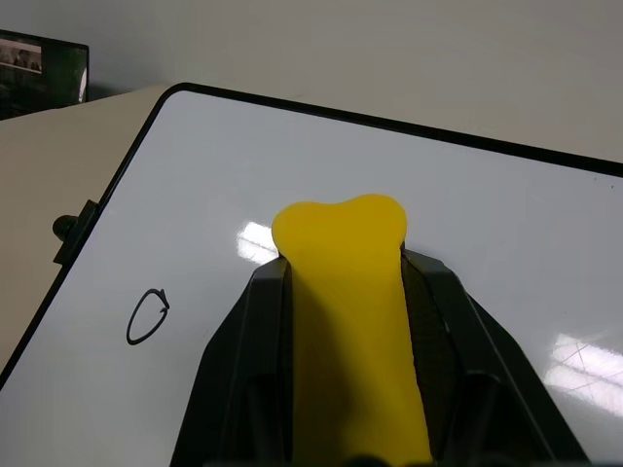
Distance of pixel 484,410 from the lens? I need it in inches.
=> Roughly 2.5 in
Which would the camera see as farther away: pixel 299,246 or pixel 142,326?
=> Pixel 142,326
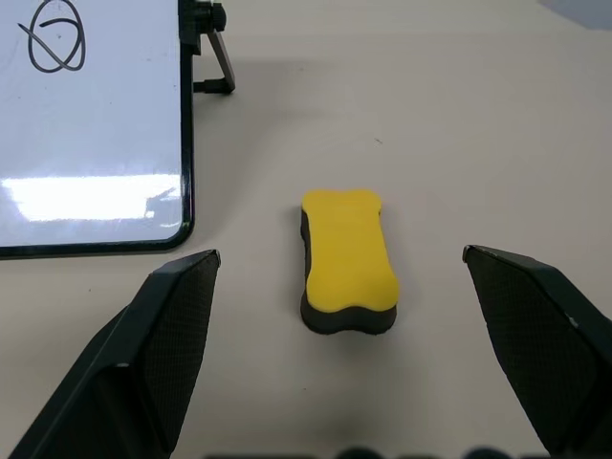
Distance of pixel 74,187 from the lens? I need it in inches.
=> Roughly 7.1 in
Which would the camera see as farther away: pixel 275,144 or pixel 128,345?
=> Pixel 275,144
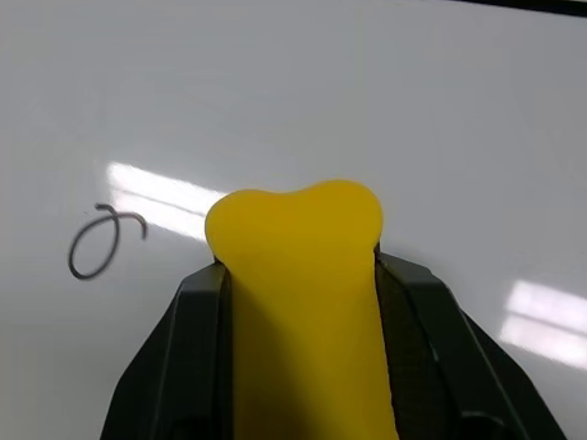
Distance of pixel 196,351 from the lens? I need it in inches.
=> Roughly 2.7 in
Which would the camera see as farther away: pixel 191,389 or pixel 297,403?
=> Pixel 297,403
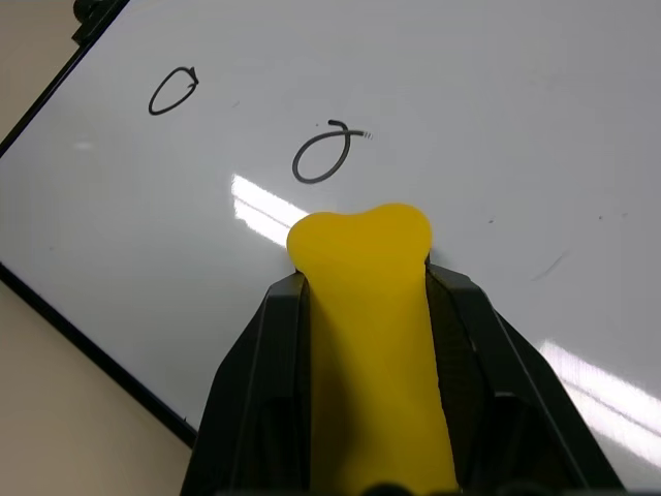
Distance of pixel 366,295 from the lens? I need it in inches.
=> Roughly 3.7 in
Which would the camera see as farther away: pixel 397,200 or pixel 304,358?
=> Pixel 397,200
